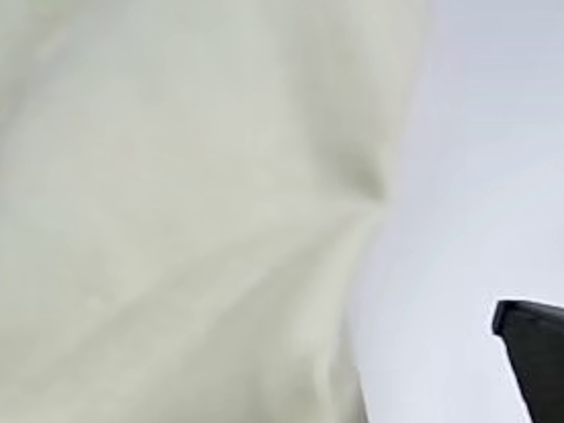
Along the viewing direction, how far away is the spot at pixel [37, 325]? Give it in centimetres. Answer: 8.2
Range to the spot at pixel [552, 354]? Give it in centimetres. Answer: 9.0
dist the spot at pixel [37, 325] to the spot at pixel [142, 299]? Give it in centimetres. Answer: 1.5
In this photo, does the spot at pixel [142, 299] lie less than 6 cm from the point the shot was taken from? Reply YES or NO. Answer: NO
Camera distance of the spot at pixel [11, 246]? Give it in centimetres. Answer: 8.3
